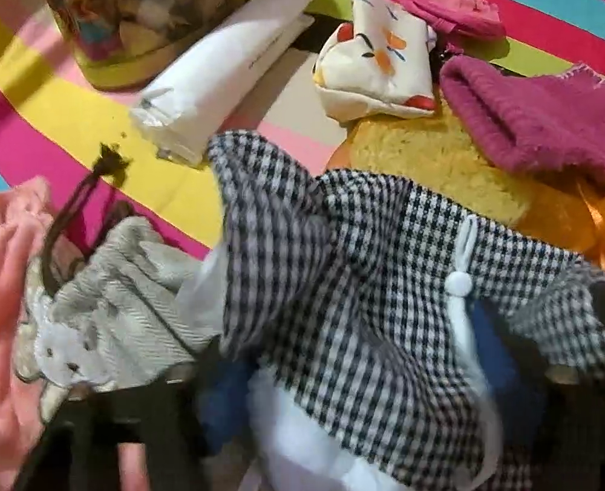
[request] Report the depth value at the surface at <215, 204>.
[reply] about 16.1cm
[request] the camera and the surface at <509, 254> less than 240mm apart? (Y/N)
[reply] Y
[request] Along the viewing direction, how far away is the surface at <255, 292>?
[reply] about 7.8cm
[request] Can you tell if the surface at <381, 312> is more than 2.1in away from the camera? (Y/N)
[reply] Y
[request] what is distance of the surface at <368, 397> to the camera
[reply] about 8.4cm
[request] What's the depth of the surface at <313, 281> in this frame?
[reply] about 9.1cm
